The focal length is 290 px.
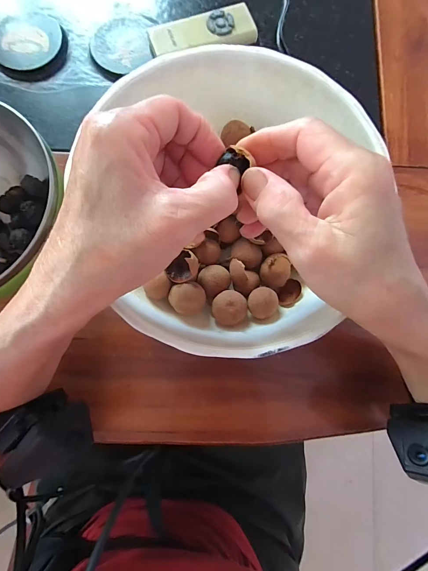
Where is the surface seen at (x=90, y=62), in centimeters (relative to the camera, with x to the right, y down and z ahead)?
(-13.2, -23.7, 31.5)

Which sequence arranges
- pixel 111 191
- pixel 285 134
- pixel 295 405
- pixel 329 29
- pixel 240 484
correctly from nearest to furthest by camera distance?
pixel 111 191 < pixel 285 134 < pixel 295 405 < pixel 329 29 < pixel 240 484

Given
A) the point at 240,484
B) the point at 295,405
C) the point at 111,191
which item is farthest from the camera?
the point at 240,484

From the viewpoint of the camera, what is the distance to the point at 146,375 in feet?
0.825

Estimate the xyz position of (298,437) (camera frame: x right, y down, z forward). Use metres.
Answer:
(0.070, 0.127, 0.243)

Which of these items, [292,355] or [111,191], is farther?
[292,355]

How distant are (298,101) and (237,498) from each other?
18.09 inches

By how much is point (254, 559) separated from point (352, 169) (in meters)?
0.446

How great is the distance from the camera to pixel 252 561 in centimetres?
35.3

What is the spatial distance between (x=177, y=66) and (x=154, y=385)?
0.252 m

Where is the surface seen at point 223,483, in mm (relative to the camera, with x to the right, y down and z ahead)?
(13, 269, 397)

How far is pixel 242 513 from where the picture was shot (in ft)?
1.267

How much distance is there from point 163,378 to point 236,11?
372 millimetres

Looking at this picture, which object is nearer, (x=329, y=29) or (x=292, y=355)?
(x=292, y=355)

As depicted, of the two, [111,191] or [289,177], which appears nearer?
[111,191]

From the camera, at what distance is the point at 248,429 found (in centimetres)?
24.2

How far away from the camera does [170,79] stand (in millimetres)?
229

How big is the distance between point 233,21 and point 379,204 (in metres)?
0.296

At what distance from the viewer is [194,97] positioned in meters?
0.247

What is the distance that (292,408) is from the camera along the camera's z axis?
0.250 meters

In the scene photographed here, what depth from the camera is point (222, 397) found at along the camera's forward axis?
0.247 metres

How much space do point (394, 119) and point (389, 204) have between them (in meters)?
0.248

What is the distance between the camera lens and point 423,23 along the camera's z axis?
0.332 meters
